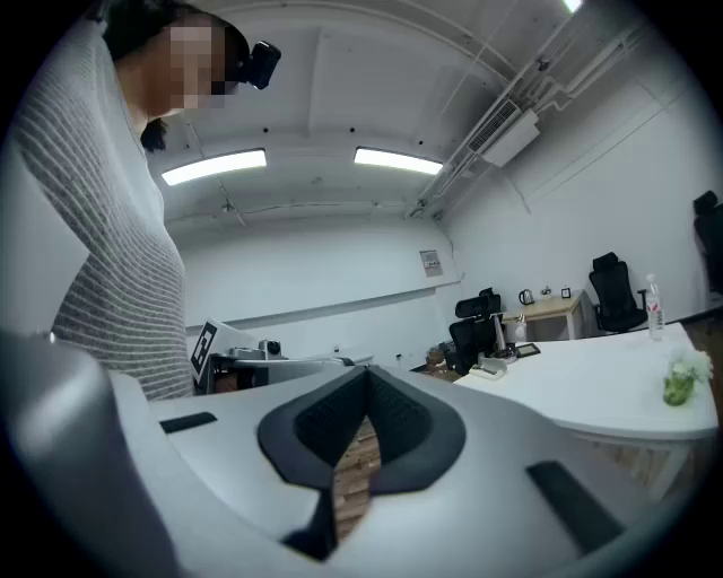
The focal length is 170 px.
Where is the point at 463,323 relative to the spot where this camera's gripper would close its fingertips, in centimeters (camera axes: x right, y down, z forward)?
(87.8, 31.1, 124.5)

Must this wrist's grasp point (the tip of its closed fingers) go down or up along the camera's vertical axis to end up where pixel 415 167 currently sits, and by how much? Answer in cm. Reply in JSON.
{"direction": "up", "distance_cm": 152.2}

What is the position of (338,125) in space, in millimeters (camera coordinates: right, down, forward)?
(-323, -1949, 1676)

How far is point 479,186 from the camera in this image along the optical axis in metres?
2.556

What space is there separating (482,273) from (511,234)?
91.5 cm

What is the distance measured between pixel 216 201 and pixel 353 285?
2574 mm

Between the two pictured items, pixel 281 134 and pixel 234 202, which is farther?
pixel 234 202

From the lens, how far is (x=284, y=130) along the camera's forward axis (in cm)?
154.4

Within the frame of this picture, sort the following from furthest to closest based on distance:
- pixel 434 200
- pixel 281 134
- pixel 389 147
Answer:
pixel 434 200
pixel 389 147
pixel 281 134

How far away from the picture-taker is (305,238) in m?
2.809

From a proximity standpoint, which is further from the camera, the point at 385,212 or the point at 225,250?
the point at 385,212

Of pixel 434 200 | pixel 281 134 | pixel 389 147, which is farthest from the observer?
pixel 434 200

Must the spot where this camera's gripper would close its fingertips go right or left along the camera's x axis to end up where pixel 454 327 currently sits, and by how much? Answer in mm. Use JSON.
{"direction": "right", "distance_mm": 814}

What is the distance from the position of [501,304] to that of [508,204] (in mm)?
1701

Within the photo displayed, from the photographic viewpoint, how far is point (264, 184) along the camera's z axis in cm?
214.9

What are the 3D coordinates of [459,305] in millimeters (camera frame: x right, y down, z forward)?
(829, 205, 1374)

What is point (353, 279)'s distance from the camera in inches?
111.57

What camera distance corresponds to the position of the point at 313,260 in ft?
9.019

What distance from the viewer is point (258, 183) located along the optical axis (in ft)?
6.856

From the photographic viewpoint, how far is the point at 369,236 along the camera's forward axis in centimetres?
312.3

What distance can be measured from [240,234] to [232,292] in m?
1.040

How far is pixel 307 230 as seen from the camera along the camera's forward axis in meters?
2.857

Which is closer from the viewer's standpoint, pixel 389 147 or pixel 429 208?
pixel 389 147

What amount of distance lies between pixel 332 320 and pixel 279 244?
5.074 ft

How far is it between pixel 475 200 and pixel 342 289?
2975mm

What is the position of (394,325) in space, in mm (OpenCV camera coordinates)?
(528, 757, 2872)

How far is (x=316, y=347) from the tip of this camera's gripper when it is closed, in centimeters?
265.2
